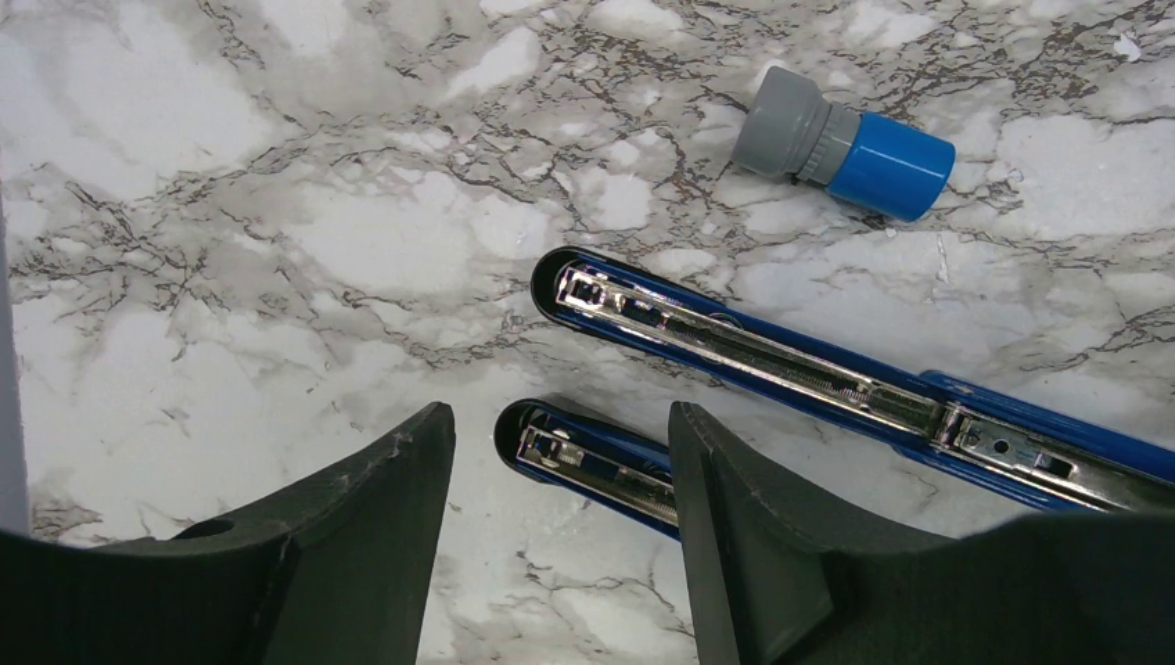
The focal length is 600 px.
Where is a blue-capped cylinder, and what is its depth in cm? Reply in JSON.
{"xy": [879, 162], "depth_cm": 18.6}
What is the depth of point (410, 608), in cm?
11.2
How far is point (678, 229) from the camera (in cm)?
22.3
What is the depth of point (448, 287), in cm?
24.1
